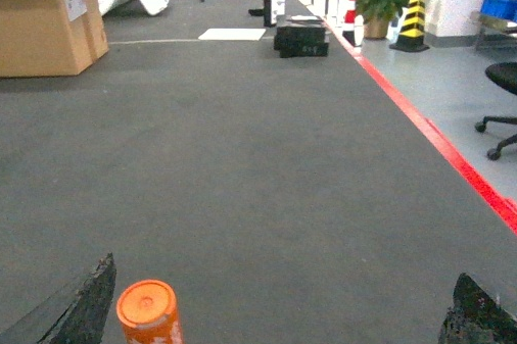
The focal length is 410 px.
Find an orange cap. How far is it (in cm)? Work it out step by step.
Position in the image: (146, 301)
Edges: (118, 317), (171, 291)
Size in the image = √((171 − 118)² + (317 − 291)²) = 59 px
Physical size ≈ 4.4 cm
Distance from the camera = focal length × physical size ÷ size in the image = 410 × 4.4 ÷ 59 = 30.6 cm
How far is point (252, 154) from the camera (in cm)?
70.2
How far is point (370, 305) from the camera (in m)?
0.413
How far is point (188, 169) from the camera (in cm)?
66.3
